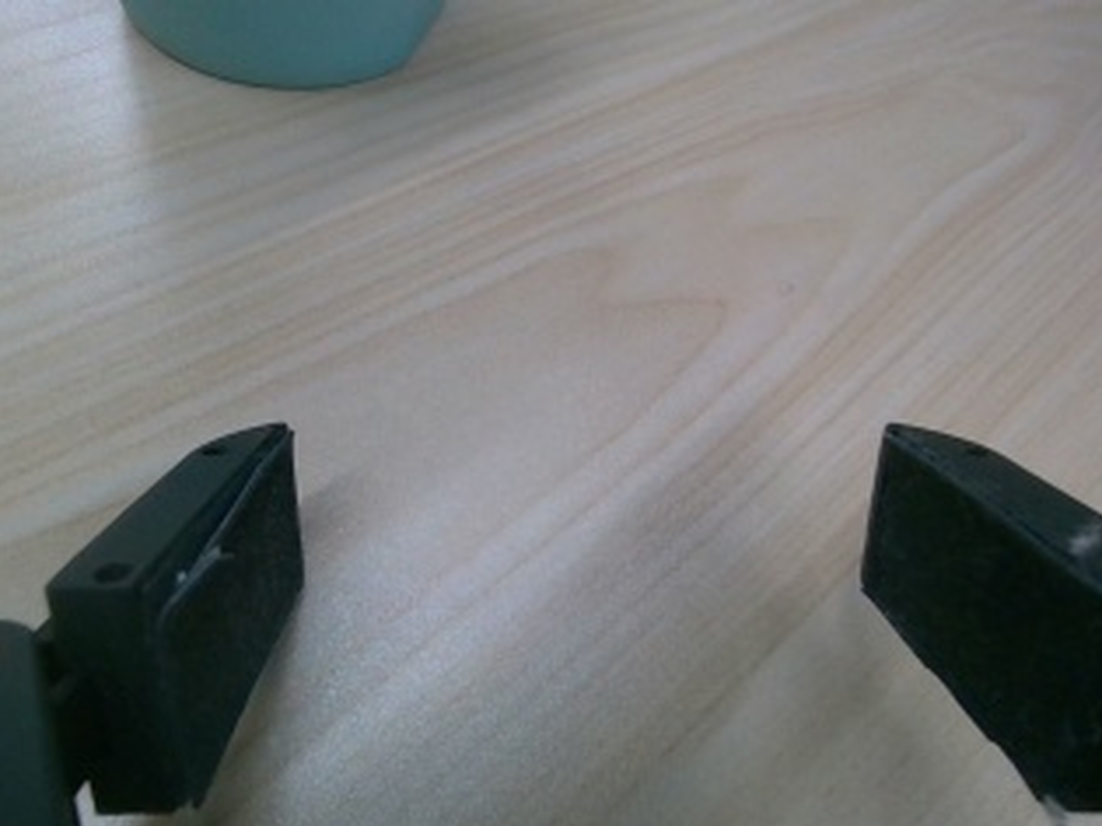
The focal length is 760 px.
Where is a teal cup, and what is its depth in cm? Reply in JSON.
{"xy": [257, 43], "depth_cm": 14.5}
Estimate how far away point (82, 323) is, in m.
0.119
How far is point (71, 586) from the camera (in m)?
0.060
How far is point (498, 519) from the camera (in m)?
0.113
